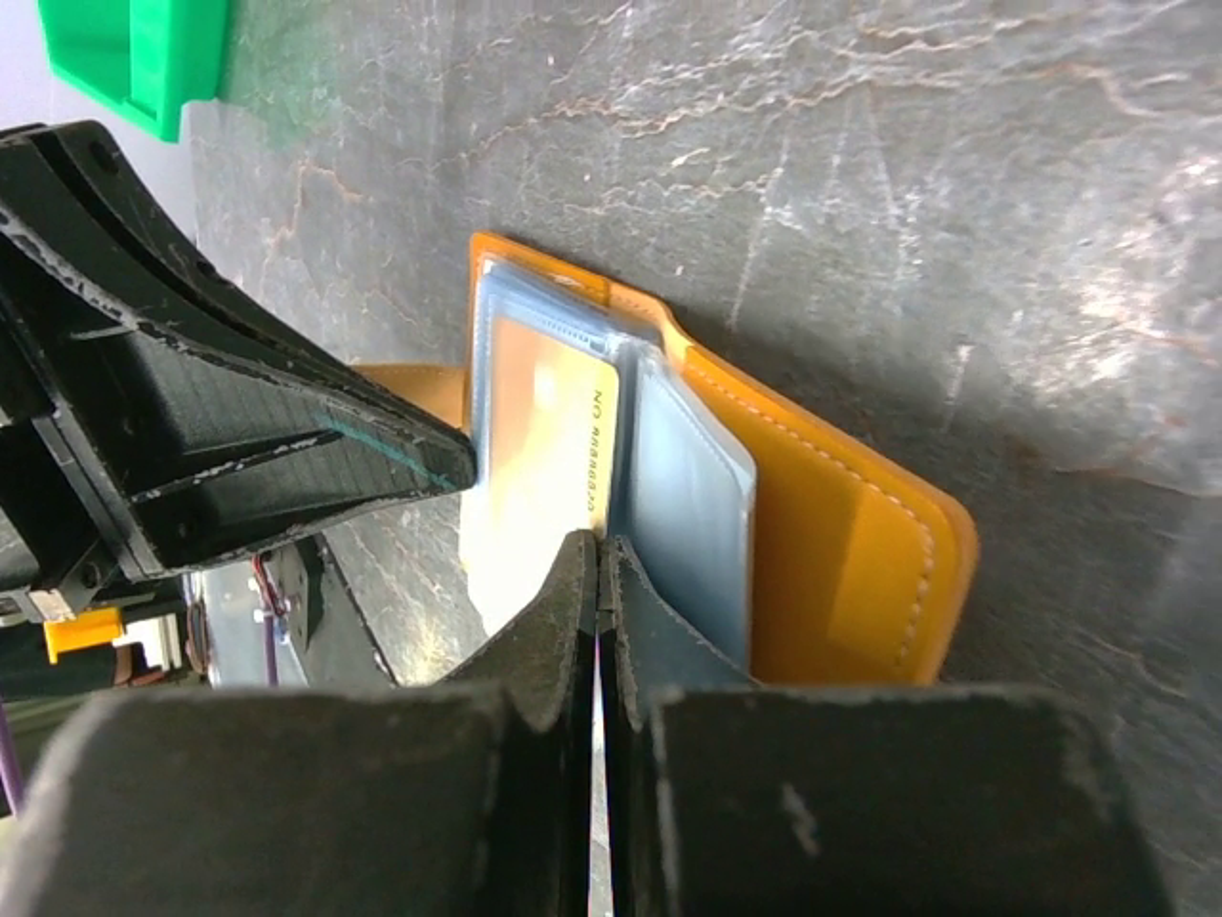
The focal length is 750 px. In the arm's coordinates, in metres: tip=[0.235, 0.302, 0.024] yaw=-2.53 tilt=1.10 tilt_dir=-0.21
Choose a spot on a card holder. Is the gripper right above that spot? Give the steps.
Card holder: pixel (863, 549)
Going straight down, the gripper lands at: (657, 536)
Offset right in the image ~ 0.062 m
Offset up in the image ~ 0.015 m
Image right, in the arm's axes = (cos(yaw), sin(yaw)) = (cos(-2.53), sin(-2.53)) = (-0.819, -0.574)
Image up, in the arm's axes = (-sin(yaw), cos(yaw)) = (0.574, -0.819)
Move = offset right * image right + offset up * image up = 0.062 * (-0.819, -0.574) + 0.015 * (0.574, -0.819) = (-0.042, -0.048) m
New position = tip + move = (0.235, 0.302) + (-0.042, -0.048) = (0.193, 0.254) m
Length of the move = sqrt((-0.042)**2 + (-0.048)**2) = 0.064 m
Lined up (within 0.02 m)? 0.064 >= 0.02, so no
